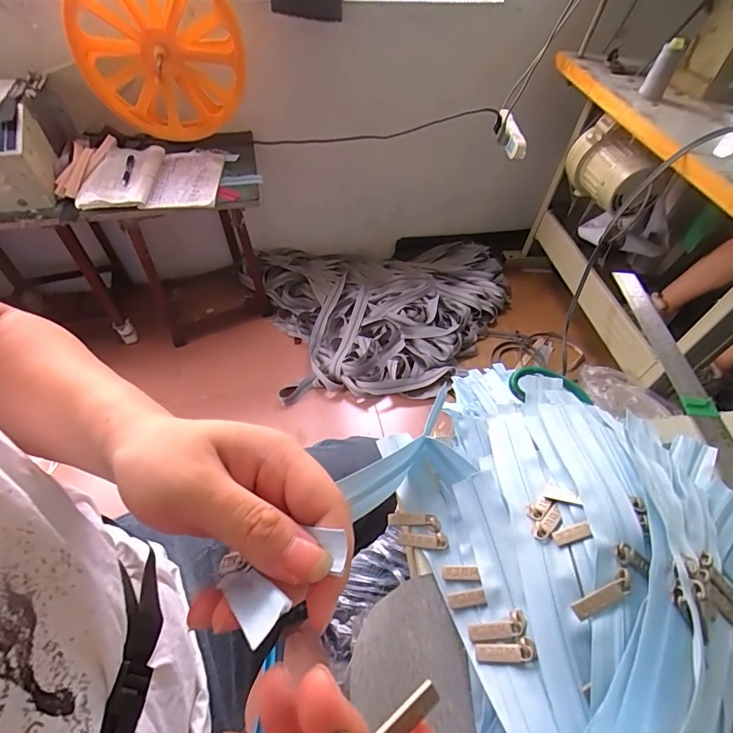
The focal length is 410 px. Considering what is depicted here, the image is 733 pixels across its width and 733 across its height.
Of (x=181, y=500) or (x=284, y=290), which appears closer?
(x=181, y=500)

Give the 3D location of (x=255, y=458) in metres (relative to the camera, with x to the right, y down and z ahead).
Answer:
(-0.051, 0.042, 0.188)

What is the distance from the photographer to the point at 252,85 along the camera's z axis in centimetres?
109.6

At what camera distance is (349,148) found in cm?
123.6

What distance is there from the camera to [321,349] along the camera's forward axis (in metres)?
1.319

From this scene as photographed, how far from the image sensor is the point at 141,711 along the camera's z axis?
0.283 metres

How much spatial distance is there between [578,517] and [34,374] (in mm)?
379

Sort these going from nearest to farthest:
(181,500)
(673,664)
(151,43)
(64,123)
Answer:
(181,500), (673,664), (151,43), (64,123)

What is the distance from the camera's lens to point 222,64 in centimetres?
91.7

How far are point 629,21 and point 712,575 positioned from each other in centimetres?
187.3

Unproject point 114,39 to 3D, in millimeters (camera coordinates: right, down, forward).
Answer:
(-522, -676, 847)

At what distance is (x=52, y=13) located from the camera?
0.882m

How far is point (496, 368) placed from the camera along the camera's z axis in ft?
3.630

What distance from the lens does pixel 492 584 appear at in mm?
283

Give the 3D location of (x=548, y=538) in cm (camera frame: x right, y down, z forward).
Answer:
(12.6, 11.9, 28.3)

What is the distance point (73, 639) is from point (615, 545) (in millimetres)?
337

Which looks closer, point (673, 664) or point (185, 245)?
point (673, 664)

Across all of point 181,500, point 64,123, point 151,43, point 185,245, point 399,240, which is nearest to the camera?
point 181,500

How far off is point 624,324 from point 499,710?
1.195 m

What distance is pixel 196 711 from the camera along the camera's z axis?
35.6 centimetres

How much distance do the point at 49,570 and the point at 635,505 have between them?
36.5 cm

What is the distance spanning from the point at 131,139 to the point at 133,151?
2.78 inches

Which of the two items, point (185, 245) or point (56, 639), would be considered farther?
point (185, 245)
